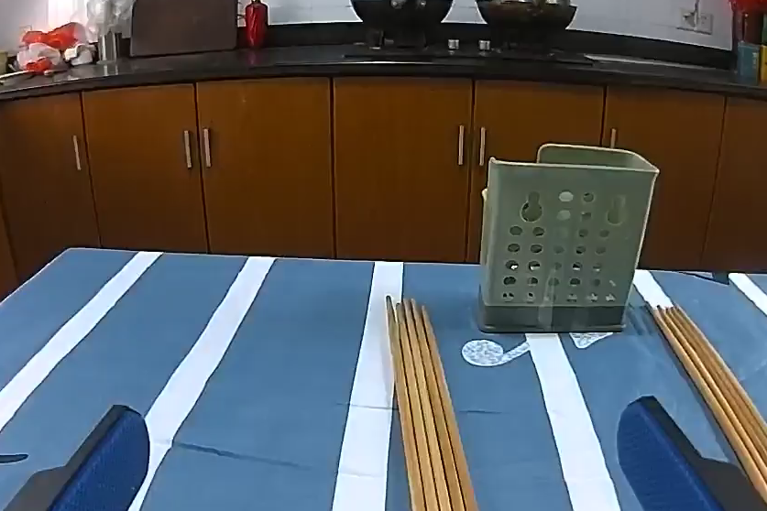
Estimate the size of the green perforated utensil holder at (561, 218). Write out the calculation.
Actual size ≈ 15.6 cm
Edge pixels: (561, 331), (574, 146)
Size in the image = √((574 - 561)² + (331 - 146)²) = 185 px
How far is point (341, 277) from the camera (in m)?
0.55
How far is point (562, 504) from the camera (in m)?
0.28
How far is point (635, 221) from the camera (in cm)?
41.4
